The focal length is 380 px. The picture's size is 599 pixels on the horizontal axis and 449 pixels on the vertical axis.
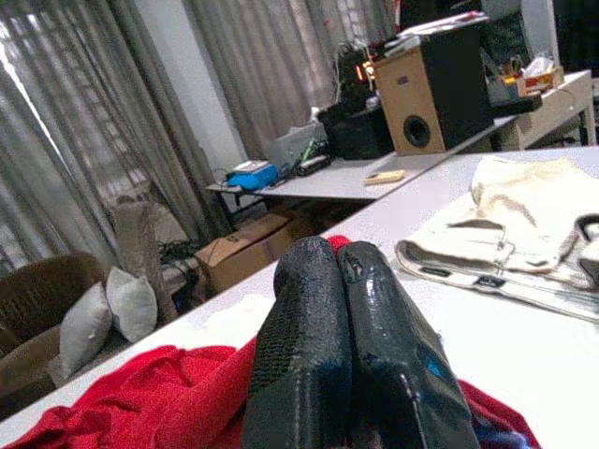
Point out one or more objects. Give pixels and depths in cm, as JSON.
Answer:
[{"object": "wooden loudspeaker box", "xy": [434, 99], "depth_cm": 111.9}]

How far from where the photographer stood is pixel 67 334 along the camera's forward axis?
126.6cm

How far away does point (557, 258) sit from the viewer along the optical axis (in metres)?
0.490

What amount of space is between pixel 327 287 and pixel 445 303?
1.659 feet

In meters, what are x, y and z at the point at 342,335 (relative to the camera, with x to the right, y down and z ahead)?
(0.006, 0.018, 0.062)

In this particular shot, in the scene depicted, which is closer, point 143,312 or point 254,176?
point 143,312

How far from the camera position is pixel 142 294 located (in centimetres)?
132.6

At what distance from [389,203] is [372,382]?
3.017ft

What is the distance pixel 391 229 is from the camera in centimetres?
81.2

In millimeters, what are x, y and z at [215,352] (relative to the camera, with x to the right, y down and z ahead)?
(-112, 167, 489)

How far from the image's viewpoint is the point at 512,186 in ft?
2.280

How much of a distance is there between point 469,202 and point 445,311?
0.329 metres

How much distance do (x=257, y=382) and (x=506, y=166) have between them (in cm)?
90.5

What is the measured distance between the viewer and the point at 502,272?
529 millimetres

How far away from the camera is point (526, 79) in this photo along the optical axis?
1.469m

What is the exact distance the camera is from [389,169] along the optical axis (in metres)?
1.216

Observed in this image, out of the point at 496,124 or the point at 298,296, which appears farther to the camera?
the point at 496,124

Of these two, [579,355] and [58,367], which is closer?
[579,355]
